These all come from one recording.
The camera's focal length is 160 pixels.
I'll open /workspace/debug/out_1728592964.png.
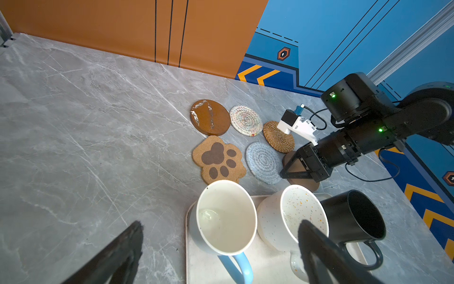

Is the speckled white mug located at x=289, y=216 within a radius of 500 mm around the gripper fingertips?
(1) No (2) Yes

2

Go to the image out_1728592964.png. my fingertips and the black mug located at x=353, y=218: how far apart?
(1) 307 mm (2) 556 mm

1

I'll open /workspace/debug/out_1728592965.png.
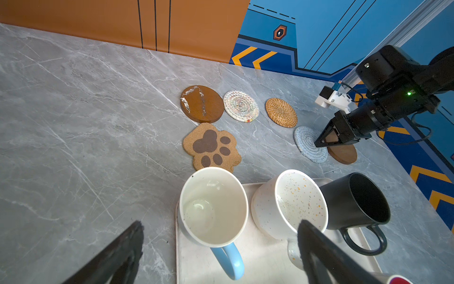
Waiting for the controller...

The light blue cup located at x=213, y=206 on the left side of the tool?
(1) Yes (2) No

1

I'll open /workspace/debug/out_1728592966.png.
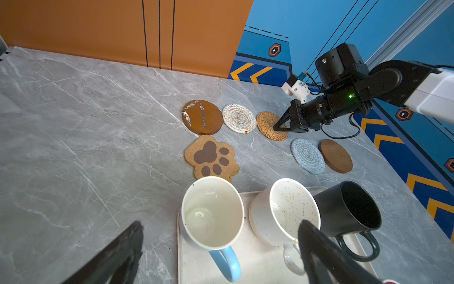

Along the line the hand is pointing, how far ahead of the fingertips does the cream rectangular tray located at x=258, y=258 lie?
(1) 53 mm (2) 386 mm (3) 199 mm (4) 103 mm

4

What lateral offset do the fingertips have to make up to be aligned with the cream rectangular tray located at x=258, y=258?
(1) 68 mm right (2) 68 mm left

1

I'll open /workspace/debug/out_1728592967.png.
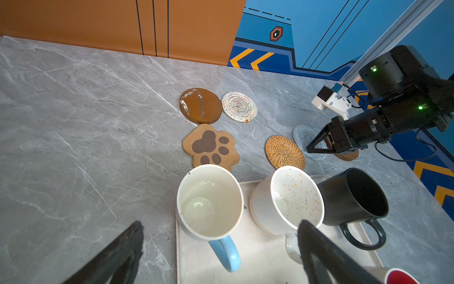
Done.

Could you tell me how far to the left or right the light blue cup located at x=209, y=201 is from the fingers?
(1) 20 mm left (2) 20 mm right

1

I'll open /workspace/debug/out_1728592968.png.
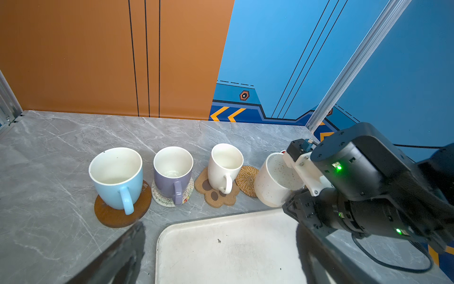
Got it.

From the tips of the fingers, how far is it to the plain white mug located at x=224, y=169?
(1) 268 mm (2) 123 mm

1

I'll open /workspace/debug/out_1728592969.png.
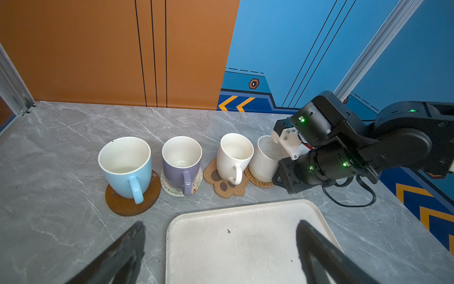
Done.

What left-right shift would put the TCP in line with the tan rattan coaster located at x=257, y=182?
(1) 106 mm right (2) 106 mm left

1

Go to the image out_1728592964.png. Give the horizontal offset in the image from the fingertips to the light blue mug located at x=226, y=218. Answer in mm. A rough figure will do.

10 mm right.

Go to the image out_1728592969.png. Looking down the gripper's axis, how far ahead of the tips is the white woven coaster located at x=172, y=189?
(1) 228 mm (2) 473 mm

1

